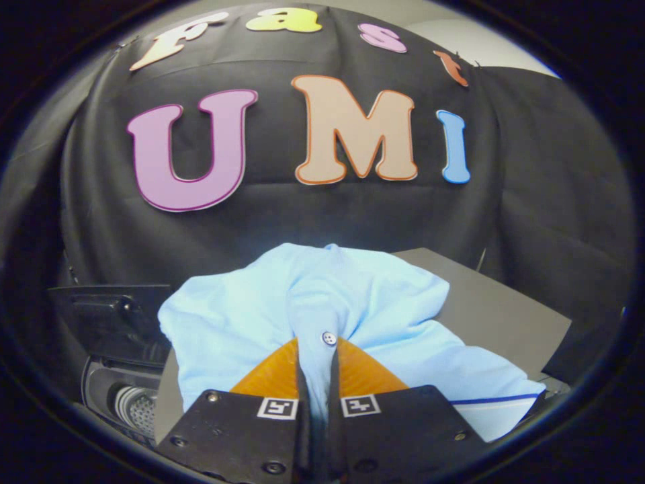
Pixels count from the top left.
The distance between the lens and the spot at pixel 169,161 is 347 mm.
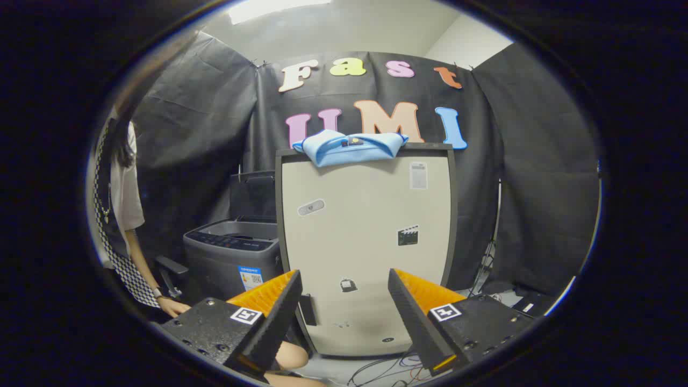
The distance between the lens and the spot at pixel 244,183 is 694 mm.
